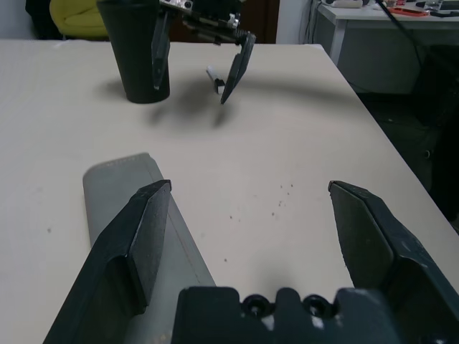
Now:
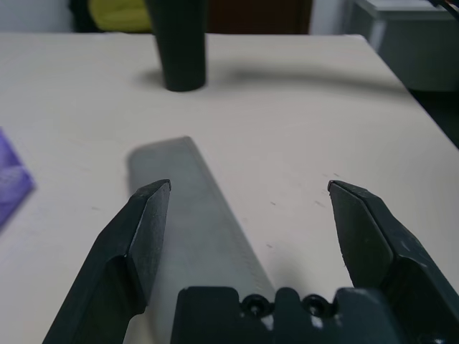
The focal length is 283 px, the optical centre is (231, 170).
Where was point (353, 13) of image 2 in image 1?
[316, 21]
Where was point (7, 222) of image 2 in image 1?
out of view
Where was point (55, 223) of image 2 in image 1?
[3, 249]
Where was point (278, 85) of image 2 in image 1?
[240, 95]
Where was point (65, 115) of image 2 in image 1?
[18, 129]
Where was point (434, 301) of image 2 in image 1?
on the gripper
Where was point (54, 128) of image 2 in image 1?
[5, 145]
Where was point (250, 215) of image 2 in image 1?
[209, 230]
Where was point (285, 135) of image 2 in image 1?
[245, 147]
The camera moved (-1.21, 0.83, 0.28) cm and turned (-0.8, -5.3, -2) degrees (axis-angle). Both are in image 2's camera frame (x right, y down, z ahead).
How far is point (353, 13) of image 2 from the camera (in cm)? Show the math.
In image 1: (316, 21)
Lens distortion: small
With the camera's turn undone = (316, 21) rotated by (0.8, 5.3, 2) degrees = (352, 14)
Parallax in x = 352 - 353 = -1 px, too small to triangulate
Depth ≈ 159.0 cm
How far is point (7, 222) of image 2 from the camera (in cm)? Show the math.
In image 1: out of view, so can't triangulate
Depth ≈ 19.8 cm
